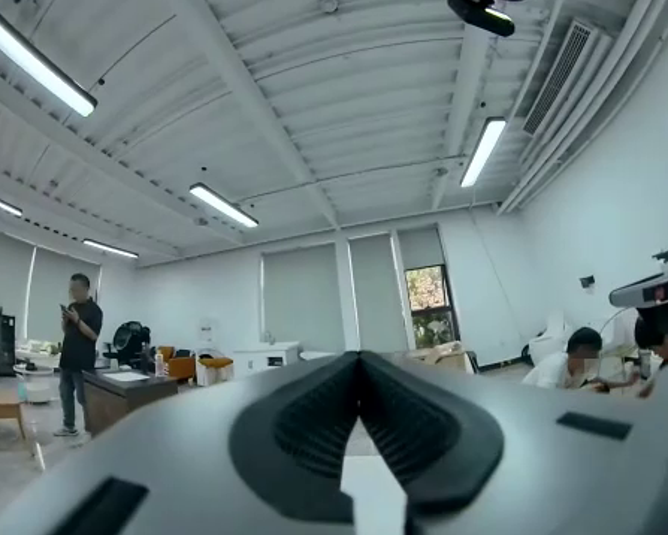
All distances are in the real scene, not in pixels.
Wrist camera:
point-to-point distance the spot at pixel column 184, row 253–the spot at pixel column 541, row 150	6.64 meters
the spot at pixel column 145, row 205 camera depth	2.88 meters
camera depth of the spot at pixel column 541, row 150	1.82 meters
the spot at pixel column 226, row 50 depth value	1.00 meters
estimated depth of the spot at pixel column 369, row 304	3.81 meters
nearer of the spot at pixel column 455, row 302 and the spot at pixel column 148, row 313	the spot at pixel column 455, row 302
3D distance between the spot at pixel column 455, row 302 and the spot at pixel column 148, row 313	6.80 meters
the spot at pixel column 184, row 253 depth estimate	4.72 meters
